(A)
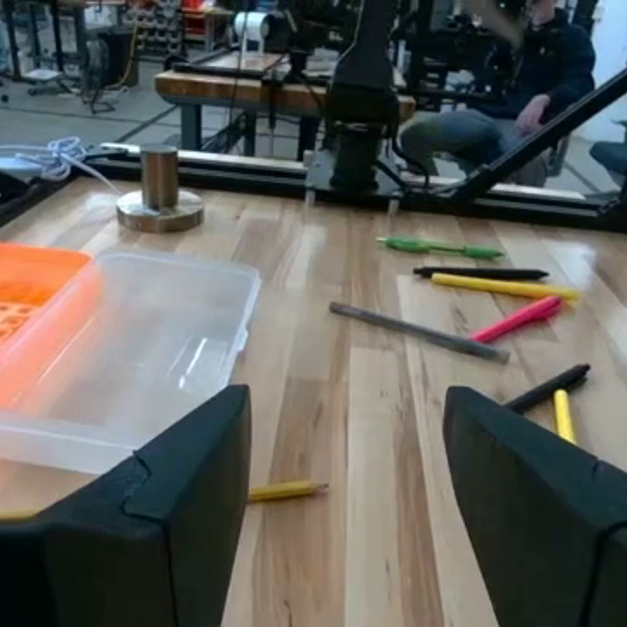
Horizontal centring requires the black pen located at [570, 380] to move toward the left.
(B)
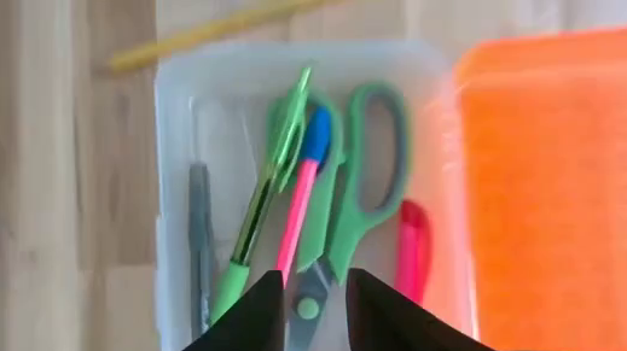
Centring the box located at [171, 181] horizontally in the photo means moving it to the right.
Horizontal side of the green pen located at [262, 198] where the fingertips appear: right
